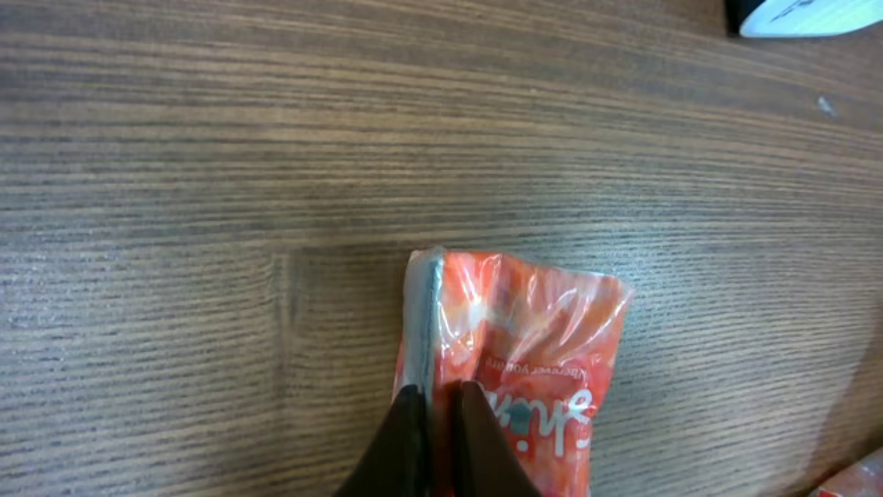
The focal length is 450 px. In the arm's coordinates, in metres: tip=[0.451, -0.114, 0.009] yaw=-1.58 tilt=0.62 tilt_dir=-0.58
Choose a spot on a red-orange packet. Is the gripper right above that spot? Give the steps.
Red-orange packet: pixel (513, 322)
Where the gripper would land: (437, 407)
Offset right in the picture ~ 0.019 m
Offset up in the picture ~ 0.018 m
Picture right, in the arm's axes = (cos(yaw), sin(yaw)) = (cos(-1.58), sin(-1.58)) = (-0.009, -1.000)
Picture up, in the arm's axes = (-sin(yaw), cos(yaw)) = (1.000, -0.009)
Move = offset right * picture right + offset up * picture up = 0.019 * (-0.009, -1.000) + 0.018 * (1.000, -0.009) = (0.018, -0.019) m
Goal = tip + move = (0.451, -0.114) + (0.018, -0.019) = (0.469, -0.133) m
Length of the move = sqrt(0.018**2 + (-0.019)**2) = 0.026 m
Lined up (within 0.02 m)? 0.026 >= 0.02, so no
